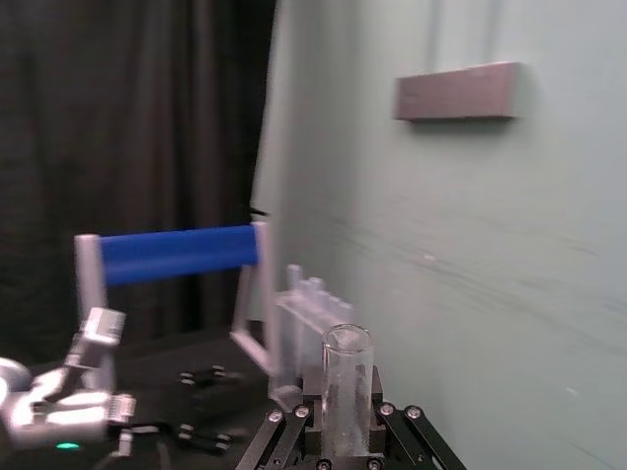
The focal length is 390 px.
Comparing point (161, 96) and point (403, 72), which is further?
point (161, 96)

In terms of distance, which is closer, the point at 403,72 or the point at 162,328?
the point at 403,72

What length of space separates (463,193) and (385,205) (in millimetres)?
211

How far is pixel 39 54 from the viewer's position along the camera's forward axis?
3.309 feet

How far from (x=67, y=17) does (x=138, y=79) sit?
8.80 inches

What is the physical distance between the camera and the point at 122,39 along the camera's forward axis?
1024 mm

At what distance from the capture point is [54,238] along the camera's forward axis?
1109 mm

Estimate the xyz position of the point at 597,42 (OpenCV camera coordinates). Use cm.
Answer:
(40.9, -27.7, 55.6)

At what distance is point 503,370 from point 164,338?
0.68 metres

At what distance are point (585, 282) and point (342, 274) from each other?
0.60 meters

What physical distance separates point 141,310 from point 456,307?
0.88 metres

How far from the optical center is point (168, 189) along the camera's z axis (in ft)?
3.46

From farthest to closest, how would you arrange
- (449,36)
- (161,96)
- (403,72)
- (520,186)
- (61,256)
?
(61,256) → (161,96) → (403,72) → (449,36) → (520,186)

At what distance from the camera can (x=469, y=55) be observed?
2.350ft

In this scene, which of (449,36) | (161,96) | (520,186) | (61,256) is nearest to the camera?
(520,186)

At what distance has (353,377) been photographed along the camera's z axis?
0.456ft

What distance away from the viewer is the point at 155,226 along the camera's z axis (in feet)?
3.59

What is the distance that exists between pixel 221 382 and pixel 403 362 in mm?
451

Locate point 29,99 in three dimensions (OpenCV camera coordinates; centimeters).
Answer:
(-74.8, -35.7, 102.8)

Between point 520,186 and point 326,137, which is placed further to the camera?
point 326,137

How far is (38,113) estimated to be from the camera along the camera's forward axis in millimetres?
1045

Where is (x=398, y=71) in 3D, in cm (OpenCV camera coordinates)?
(18.7, -36.1, 85.9)

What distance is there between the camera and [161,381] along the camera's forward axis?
2.217ft
